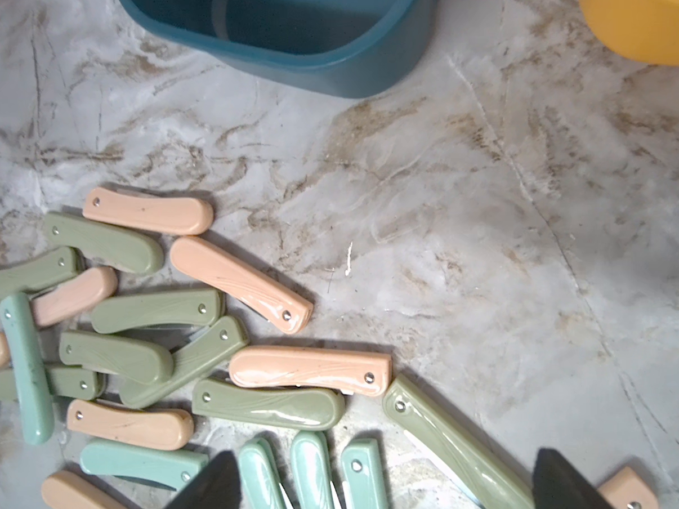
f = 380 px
[request] Estimate how far the unsorted knives at pixel 309,366 sits to the left or right of the gripper tips. Give it in cm. No need to be exact. Answer in a sentence.
[reply] I'd say 5cm left.
[request] The unsorted knives at pixel 309,366 — how far ahead of the fingertips along the approach axis, in cm? No need to be exact. Answer in a sentence.
[reply] It's 10cm.
